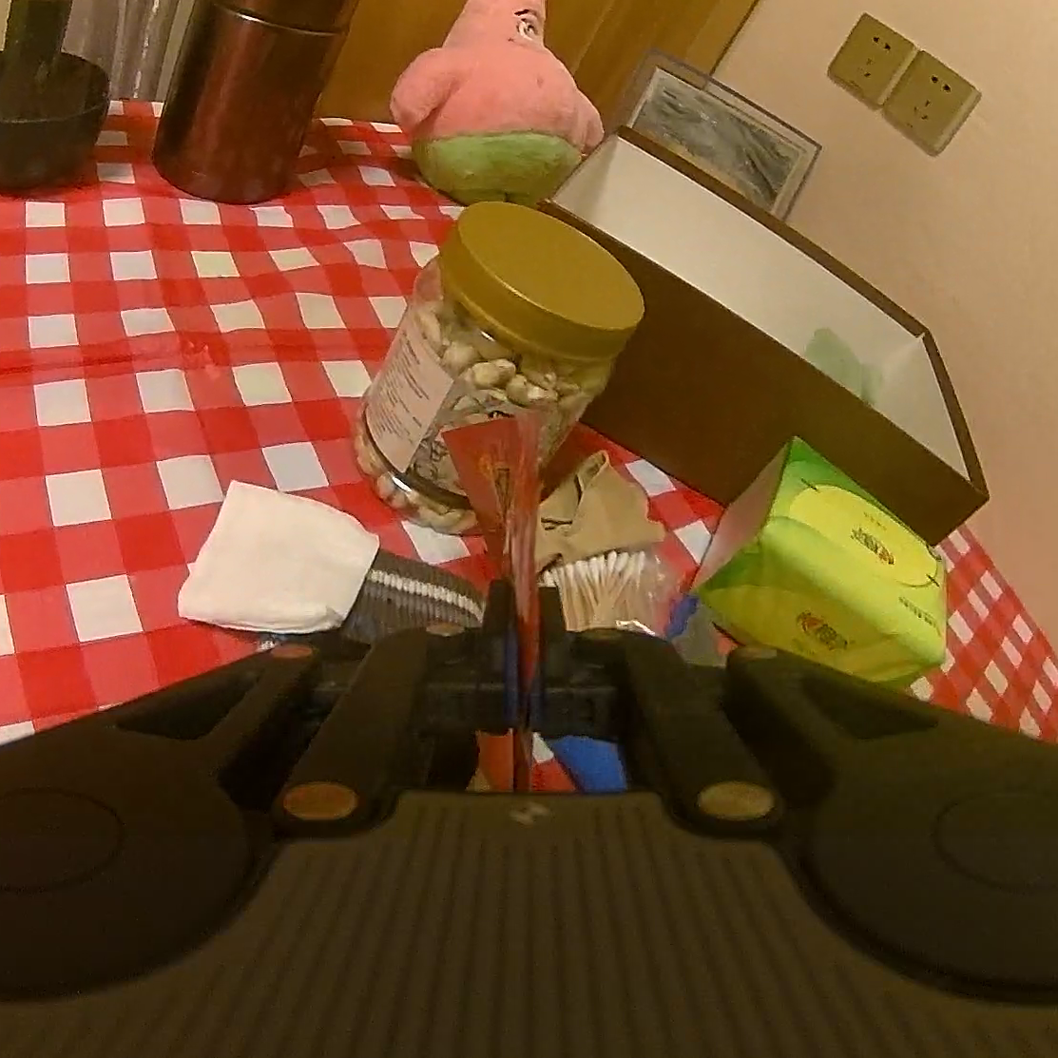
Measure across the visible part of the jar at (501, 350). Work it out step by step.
Actual size ~ 16.2 cm
Edges: (412, 519), (569, 224)
Size in pixels = sqrt((569 - 412)**2 + (519 - 224)**2) = 334 px
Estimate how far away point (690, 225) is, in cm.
59.9
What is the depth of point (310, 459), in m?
0.343
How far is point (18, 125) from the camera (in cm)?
31.7
